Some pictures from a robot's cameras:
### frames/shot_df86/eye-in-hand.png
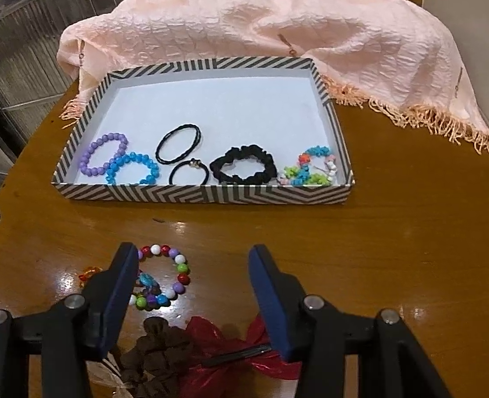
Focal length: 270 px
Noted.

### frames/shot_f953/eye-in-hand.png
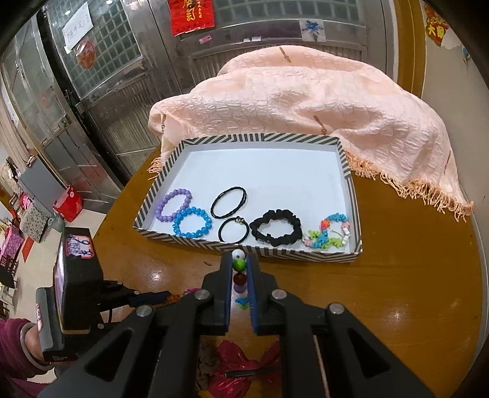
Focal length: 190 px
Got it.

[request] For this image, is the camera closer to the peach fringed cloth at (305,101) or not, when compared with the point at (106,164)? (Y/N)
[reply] Y
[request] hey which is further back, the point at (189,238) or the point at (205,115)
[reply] point at (205,115)
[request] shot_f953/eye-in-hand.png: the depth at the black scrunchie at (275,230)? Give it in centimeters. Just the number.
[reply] 25.8
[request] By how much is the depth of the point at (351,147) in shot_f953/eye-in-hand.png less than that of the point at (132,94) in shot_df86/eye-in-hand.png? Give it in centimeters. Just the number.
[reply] 7.0
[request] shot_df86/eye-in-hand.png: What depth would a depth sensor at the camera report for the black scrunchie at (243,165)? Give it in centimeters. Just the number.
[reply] 30.3
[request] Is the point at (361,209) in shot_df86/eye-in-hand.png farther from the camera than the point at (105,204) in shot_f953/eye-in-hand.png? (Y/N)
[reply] N
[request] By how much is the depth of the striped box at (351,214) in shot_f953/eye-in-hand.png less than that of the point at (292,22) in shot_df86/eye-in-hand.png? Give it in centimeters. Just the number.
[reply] 12.0
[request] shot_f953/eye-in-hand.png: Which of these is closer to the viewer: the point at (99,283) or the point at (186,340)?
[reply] point at (186,340)
